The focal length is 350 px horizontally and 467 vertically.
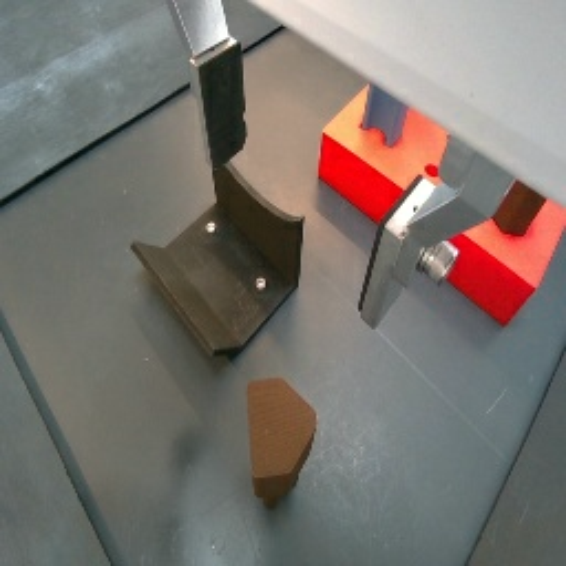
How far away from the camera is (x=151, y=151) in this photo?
430mm

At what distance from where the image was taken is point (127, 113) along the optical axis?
44.6 centimetres

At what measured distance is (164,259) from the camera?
1.099 ft

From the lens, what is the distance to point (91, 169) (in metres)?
0.415

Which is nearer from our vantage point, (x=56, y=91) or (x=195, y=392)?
(x=195, y=392)

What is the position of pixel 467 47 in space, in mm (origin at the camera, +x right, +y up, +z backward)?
(34, 31, -61)

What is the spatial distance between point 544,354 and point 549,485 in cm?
10.7

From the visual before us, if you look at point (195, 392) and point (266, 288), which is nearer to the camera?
point (195, 392)

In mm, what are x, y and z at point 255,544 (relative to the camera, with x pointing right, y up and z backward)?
(-15, -142, -247)

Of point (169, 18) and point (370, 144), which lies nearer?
point (370, 144)

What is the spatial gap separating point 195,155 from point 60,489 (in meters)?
0.298

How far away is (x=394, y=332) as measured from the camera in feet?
1.058

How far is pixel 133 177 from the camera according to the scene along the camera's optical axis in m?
0.410

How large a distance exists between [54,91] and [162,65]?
0.443ft

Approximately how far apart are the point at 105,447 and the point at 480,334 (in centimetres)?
33.9

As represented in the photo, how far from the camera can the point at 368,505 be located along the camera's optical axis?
259mm

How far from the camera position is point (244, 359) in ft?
1.015

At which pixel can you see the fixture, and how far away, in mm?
(222, 277), 339 mm
